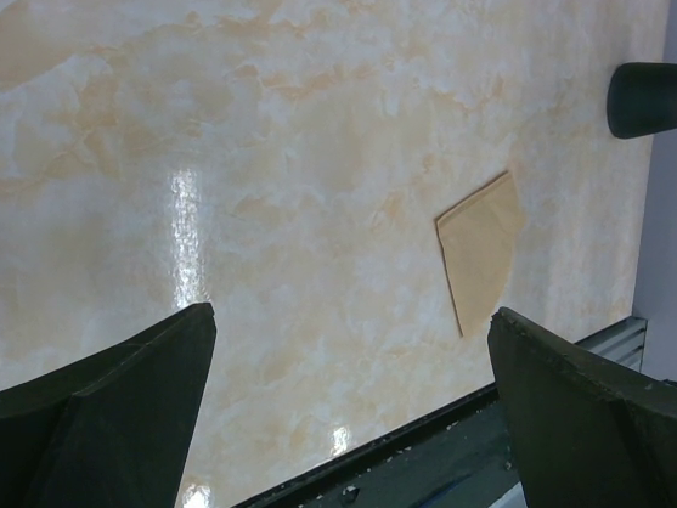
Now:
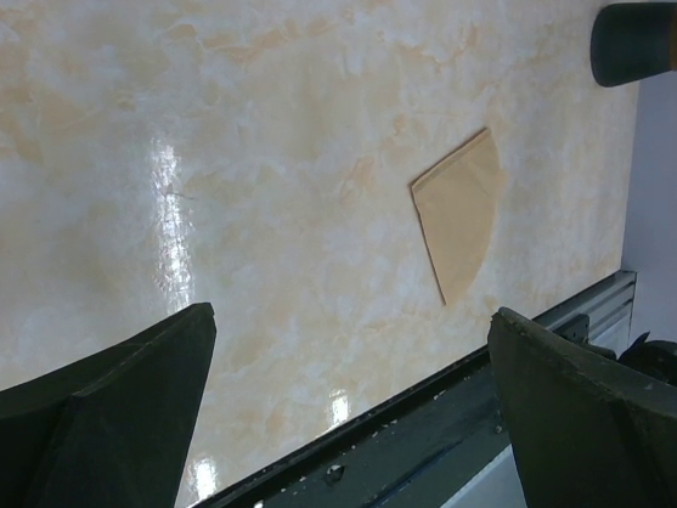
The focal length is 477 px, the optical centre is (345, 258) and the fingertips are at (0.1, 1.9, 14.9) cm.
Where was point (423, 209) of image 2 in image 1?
[446, 243]
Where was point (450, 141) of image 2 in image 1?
[474, 181]
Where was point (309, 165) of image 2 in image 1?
[346, 196]
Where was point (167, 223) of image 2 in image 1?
[217, 239]
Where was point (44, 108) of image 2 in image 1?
[125, 132]
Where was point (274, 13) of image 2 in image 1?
[325, 58]
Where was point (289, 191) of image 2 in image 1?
[327, 218]
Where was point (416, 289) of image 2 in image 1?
[435, 319]
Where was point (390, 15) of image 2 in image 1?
[426, 64]
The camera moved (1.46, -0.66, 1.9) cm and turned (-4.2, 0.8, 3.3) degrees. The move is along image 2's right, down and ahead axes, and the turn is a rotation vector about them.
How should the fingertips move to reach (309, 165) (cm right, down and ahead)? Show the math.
Match in image 1: (346, 196)
Lens distortion: small
Corrected for the turn = (346, 196) rotated by (4.2, -0.8, -3.3) degrees = (335, 160)
Parallax in x = 335 − 309 = 26 px
Pixels from centre = 335 − 345 = -10 px
Depth = (focal length × move right − pixels from centre × move ahead) / parallax = (477 × 1.46 − (-10) × 1.9) / 26 = (696.42 − (-19)) / 26 = 715.42 / 26 = 27.5 cm
Right of the camera = (x − centre x) × depth / focal length = (309 − 345) × 27.5 / 477 = -2.1 cm
Down from the camera = (y − centre y) × depth / focal length = (165 − 258) × 27.5 / 477 = -5.4 cm
From the fingertips = (right, down, depth) − fingertips = (-2.1, -5.4, 27.5) − (0.1, 1.9, 14.9) = (-2.2, -7.3, 12.6) cm
If I closed now, would that point be between the fingertips? no
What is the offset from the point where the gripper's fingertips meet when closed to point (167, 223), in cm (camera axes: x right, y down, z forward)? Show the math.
Match in image 1: (217, 239)
Lens distortion: small
Corrected for the turn = (217, 239) rotated by (4.2, -0.8, -3.3) degrees = (207, 211)
Parallax in x = 207 − 167 = 40 px
Pixels from centre = 207 − 345 = -138 px
Depth = (focal length × move right − pixels from centre × move ahead) / parallax = (477 × 1.46 − (-138) × 1.9) / 40 = (696.42 − (-262.2)) / 40 = 958.62 / 40 = 24.0 cm
Right of the camera = (x − centre x) × depth / focal length = (167 − 345) × 24.0 / 477 = -9.0 cm
Down from the camera = (y − centre y) × depth / focal length = (223 − 258) × 24.0 / 477 = -1.8 cm
From the fingertips = (right, down, depth) − fingertips = (-9.0, -1.8, 24.0) − (0.1, 1.9, 14.9) = (-9.1, -3.7, 9.1) cm
If I closed now, would that point be between the fingertips? no
